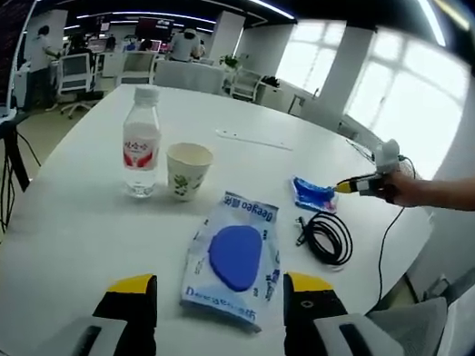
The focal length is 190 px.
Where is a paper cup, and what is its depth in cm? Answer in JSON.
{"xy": [192, 172], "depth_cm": 27.7}
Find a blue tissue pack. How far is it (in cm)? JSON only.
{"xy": [232, 269], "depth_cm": 23.5}
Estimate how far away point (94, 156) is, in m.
0.341
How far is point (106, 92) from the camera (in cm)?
271.2
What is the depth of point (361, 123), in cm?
212.9
